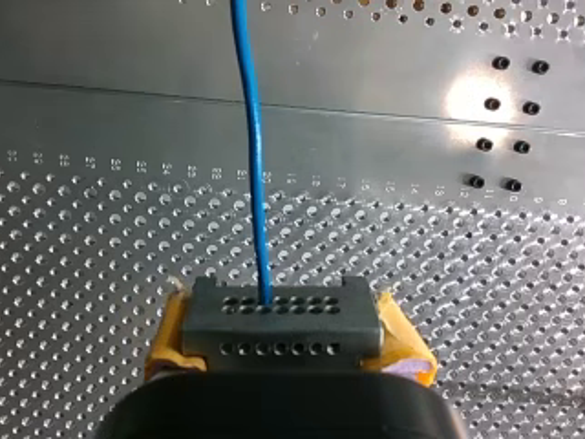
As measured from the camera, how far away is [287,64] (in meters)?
0.417

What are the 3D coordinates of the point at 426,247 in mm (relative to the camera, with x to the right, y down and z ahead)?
(112, 24, 464)

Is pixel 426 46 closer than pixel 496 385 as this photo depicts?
Yes

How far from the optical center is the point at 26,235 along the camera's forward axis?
1.461 feet

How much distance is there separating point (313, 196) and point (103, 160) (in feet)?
0.556

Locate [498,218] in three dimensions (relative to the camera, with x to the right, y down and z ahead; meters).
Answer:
(0.168, -0.001, 0.458)

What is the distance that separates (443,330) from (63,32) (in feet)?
1.277

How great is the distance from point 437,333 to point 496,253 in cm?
8.6

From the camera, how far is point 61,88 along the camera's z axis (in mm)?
416

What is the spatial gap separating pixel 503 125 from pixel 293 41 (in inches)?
6.90

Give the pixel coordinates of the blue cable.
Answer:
[251,138]

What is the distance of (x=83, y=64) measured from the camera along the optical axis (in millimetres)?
411

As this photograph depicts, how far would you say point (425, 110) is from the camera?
0.431m

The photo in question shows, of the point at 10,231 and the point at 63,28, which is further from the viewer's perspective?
the point at 10,231

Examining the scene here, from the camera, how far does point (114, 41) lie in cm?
40.7

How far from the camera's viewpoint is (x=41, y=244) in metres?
0.448

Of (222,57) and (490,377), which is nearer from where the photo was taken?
(222,57)

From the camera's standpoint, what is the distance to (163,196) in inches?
17.40
